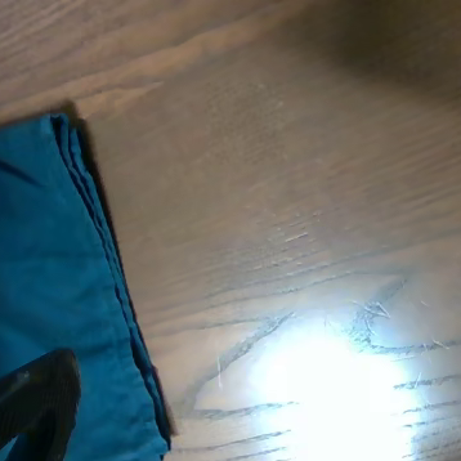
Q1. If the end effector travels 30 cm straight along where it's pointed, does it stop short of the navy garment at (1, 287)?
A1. No.

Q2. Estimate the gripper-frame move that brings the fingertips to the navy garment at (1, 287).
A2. Left: 22.8 cm, down: 10.9 cm and forward: 21.0 cm.

